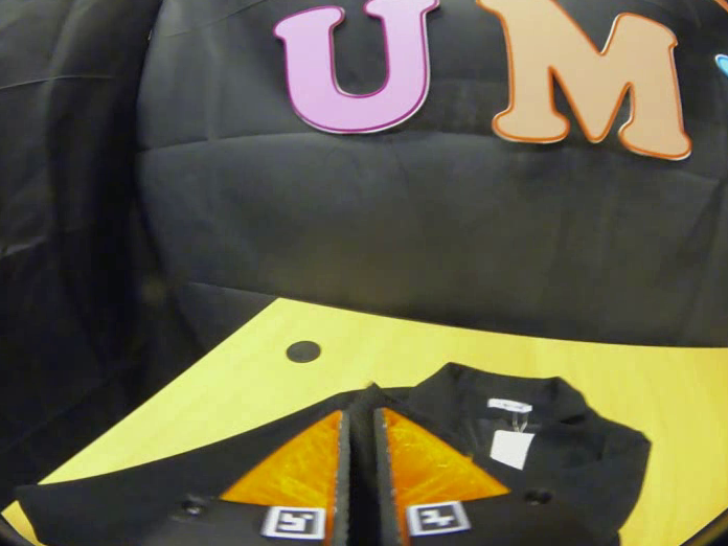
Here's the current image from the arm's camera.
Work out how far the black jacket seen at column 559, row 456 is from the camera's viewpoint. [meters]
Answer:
Its depth is about 0.268m.
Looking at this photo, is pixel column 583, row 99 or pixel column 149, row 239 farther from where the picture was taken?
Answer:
Pixel column 149, row 239, it's more distant.
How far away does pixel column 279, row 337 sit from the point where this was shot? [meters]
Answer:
Around 0.534m.
